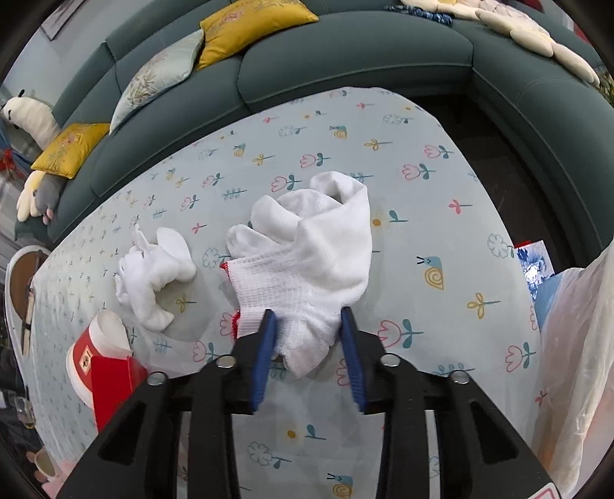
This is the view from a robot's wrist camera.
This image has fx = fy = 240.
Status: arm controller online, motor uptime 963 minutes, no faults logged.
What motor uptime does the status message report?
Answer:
The reported motor uptime is 963 minutes.
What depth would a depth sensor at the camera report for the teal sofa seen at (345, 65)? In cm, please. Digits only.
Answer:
43.9
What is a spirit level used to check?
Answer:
It checks whether a surface is perfectly horizontal or vertical.
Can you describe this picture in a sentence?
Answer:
A gripper reaches over a table with a patterned cover towards a crumpled white fabric item, with a sofa and cushions behind.
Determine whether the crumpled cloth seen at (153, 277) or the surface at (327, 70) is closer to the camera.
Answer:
crumpled cloth seen at (153, 277)
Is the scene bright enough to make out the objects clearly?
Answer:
Yes, it is well lit and the objects are easy to make out.
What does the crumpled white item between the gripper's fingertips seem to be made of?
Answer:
It seems to be made of soft knitted fabric.
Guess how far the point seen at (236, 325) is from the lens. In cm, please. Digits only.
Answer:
12.7
